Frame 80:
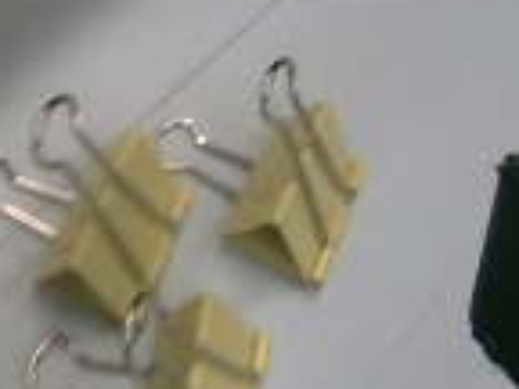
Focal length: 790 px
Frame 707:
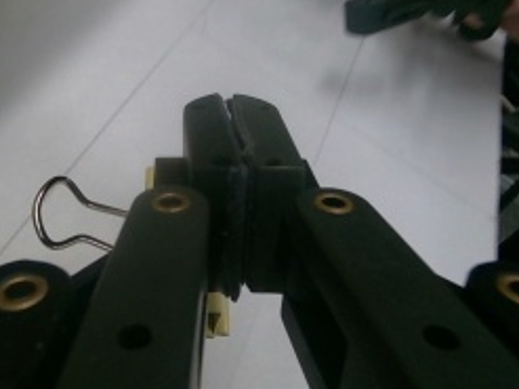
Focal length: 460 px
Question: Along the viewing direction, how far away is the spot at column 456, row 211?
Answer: It's 0.264 m away.

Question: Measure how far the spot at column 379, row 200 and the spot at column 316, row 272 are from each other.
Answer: Somewhere around 0.174 m.

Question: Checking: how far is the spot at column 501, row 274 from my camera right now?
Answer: 0.071 m or so.

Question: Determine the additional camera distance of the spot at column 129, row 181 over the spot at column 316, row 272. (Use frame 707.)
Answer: That's about 0.106 m.

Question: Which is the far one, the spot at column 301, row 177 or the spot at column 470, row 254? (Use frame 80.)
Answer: The spot at column 470, row 254 is farther.

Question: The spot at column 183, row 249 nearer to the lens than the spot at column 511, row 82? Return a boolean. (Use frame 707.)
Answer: True

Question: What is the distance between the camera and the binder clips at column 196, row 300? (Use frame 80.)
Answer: I'd estimate 0.180 m.

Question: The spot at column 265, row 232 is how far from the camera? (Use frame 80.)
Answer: Roughly 0.199 m.

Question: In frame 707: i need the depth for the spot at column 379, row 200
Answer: 0.241 m.

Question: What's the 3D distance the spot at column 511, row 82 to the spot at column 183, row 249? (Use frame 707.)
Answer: That's roughly 0.886 m.

